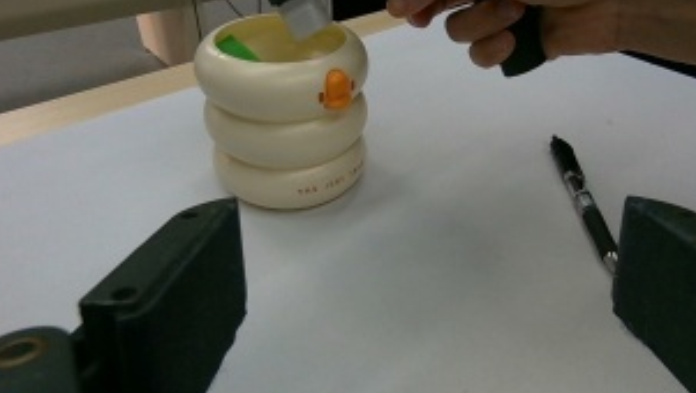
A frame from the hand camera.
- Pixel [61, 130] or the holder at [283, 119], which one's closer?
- The holder at [283, 119].
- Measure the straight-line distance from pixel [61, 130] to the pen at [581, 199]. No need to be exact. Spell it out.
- Three hundred ninety-two millimetres.
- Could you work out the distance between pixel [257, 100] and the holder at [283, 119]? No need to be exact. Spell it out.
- Seventeen millimetres.
